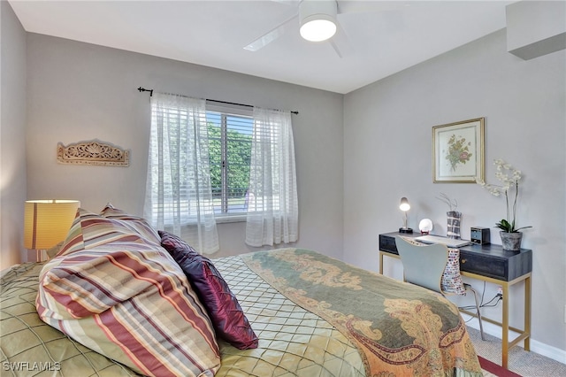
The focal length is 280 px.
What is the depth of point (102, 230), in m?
1.021
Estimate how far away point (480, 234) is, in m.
2.498
